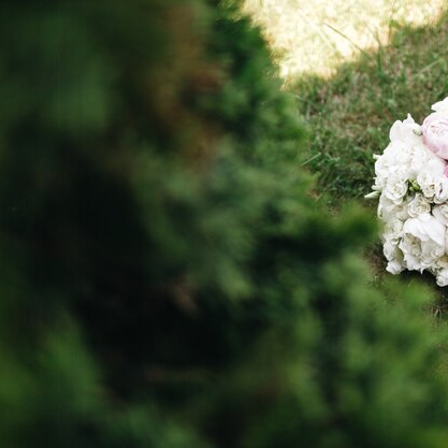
The distance between the lens and the white peony located at (422, 242) is 1293 millimeters.
For point (445, 10) versus point (9, 278), closer to the camera is point (9, 278).
The depth of point (146, 193) is 748 millimeters.
Point (38, 191) sits 746 millimeters from the camera.
